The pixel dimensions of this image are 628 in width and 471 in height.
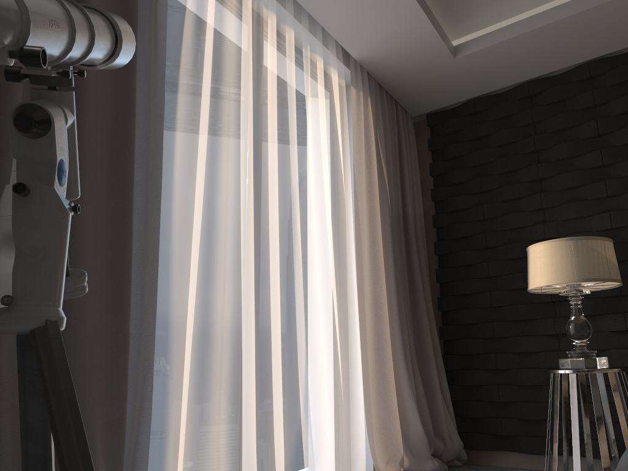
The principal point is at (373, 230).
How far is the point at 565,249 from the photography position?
8.69 feet

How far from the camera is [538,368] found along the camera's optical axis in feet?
10.9

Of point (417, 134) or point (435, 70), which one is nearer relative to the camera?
point (435, 70)

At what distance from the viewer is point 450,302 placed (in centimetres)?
374

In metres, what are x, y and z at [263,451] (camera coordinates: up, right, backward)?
(-0.88, -0.44, -2.14)

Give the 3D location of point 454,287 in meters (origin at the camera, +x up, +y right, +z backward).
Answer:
(-0.40, 0.56, -3.73)

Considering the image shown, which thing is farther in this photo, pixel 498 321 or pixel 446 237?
pixel 446 237

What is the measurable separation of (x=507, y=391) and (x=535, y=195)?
4.15 feet

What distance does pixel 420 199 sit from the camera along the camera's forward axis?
158 inches

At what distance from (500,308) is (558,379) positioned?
3.11 feet

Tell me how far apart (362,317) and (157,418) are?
146 centimetres

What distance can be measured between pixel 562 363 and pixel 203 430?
5.76 ft

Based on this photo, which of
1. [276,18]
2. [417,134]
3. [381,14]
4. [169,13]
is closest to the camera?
[169,13]

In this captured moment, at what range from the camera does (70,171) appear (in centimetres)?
85

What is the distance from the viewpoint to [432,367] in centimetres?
341

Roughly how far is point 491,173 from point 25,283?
3.32m

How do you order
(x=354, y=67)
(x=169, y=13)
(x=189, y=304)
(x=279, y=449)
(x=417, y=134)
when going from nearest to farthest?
(x=189, y=304) → (x=169, y=13) → (x=279, y=449) → (x=354, y=67) → (x=417, y=134)

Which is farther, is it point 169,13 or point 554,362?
point 554,362

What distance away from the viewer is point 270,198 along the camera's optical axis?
234 cm

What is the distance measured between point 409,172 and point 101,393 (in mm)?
2868

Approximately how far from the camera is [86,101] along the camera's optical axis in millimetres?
1483

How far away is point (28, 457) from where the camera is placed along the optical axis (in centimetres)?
80

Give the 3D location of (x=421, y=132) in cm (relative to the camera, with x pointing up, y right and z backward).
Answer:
(77, 37, -422)
